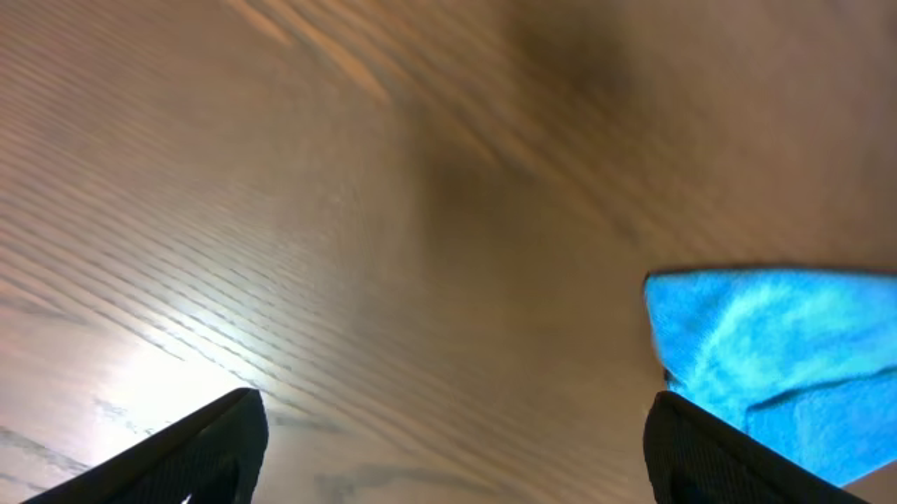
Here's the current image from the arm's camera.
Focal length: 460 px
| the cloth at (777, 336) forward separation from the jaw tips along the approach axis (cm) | 19.2 |
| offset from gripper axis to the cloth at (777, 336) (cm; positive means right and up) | [23.2, -12.3] |
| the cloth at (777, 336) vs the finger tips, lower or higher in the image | higher |
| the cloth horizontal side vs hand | right |
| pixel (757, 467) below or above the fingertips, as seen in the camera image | below |
